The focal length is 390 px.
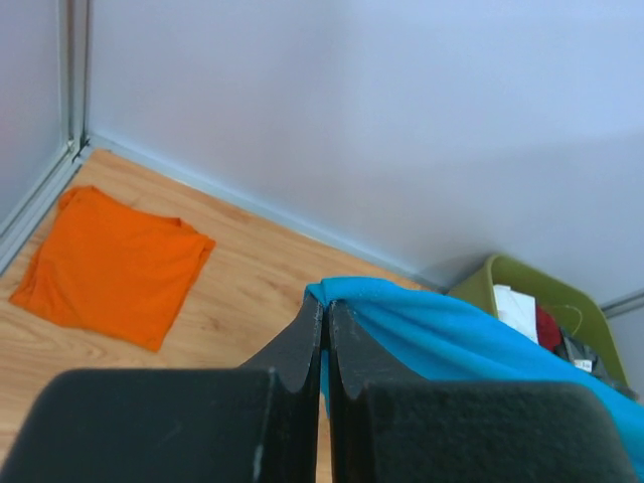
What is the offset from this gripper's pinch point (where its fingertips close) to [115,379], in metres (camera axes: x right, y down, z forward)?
(-0.017, -0.009, -0.116)

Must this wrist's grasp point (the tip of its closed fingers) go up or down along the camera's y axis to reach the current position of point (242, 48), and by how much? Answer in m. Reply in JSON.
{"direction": "up", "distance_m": 0.296}

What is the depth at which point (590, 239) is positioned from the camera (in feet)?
2.556

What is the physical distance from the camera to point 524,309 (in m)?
0.842

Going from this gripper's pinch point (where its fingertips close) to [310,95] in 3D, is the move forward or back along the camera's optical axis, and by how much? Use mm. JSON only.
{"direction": "forward", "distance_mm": 444}

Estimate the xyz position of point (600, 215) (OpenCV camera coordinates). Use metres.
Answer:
(0.505, -0.053, 0.723)

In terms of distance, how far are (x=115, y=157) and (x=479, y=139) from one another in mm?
625

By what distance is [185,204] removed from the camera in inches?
28.17

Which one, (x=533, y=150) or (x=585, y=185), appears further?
(x=585, y=185)

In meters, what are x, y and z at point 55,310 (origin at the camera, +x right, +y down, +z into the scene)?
(-0.365, 0.088, 0.519)

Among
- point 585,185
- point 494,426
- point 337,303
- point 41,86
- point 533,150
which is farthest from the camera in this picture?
point 585,185

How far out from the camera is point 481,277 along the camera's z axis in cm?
79.1

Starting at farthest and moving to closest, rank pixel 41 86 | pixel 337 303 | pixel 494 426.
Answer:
pixel 41 86 > pixel 337 303 > pixel 494 426

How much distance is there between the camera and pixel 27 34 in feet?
1.498

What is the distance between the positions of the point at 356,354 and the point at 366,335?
13mm

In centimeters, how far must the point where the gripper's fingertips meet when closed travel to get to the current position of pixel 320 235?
68.5

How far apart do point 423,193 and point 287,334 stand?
2.192 ft

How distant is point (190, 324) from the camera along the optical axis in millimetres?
614

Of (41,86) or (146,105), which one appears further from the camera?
(146,105)

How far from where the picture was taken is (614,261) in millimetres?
822

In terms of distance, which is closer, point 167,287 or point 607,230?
point 167,287

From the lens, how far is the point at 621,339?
2.966 ft

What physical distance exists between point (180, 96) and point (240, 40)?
0.147 meters

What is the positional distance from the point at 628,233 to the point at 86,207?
96.7 centimetres

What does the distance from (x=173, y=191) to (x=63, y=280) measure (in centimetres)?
25.0

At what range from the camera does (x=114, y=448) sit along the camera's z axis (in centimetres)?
3.0

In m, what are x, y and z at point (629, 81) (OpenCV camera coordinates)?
(0.404, -0.220, 0.522)
